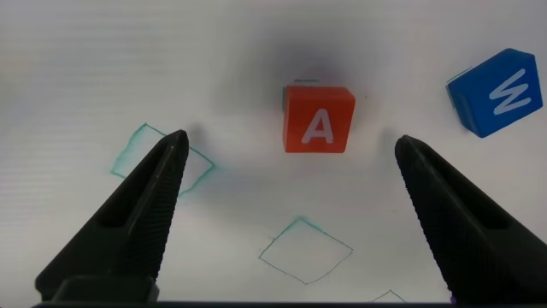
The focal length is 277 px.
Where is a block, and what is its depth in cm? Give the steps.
Location: (318, 120)
Edges: (284, 118), (350, 120)
Size in the image = √((350 − 284)² + (120 − 118)²) = 66 px
True size ≈ 3.1 cm
Distance = focal length × true size ÷ size in the image = 277 × 3.1 ÷ 66 = 13.0 cm
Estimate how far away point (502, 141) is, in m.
0.16
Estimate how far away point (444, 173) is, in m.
0.10
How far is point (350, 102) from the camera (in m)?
0.12
